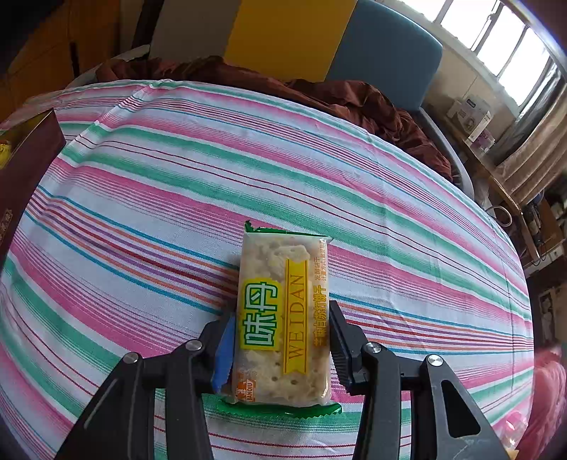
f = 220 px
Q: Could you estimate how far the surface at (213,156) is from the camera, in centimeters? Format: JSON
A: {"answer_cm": 17.2}
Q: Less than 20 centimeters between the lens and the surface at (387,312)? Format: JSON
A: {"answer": true}
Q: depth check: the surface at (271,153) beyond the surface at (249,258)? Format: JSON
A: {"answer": true}
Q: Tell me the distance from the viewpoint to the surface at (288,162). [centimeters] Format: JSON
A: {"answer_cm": 19.2}
